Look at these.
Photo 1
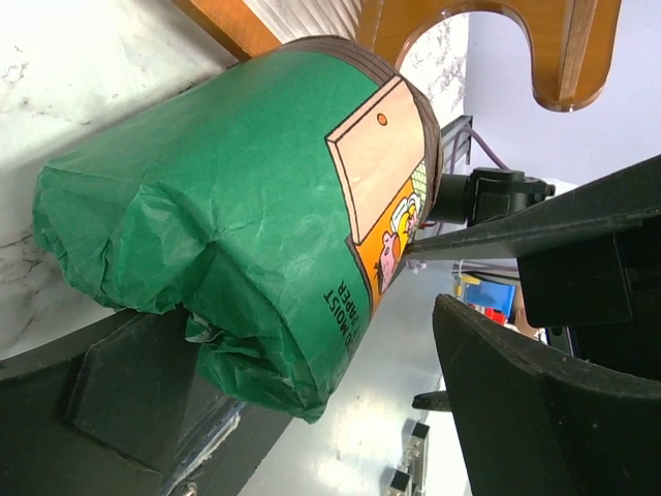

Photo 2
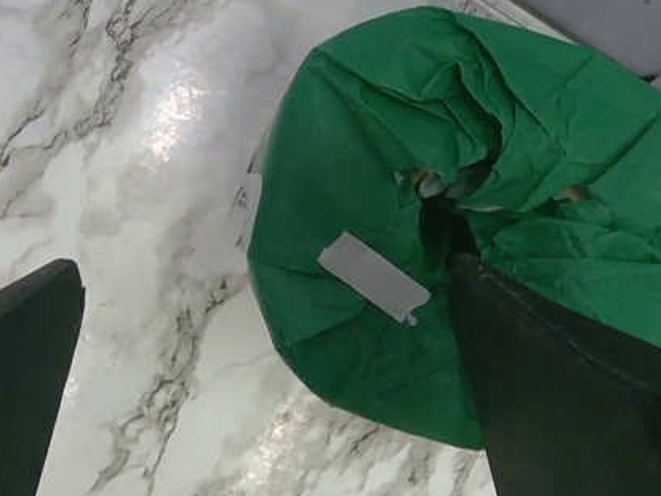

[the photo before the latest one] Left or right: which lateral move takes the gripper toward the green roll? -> left
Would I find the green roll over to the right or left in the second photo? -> right
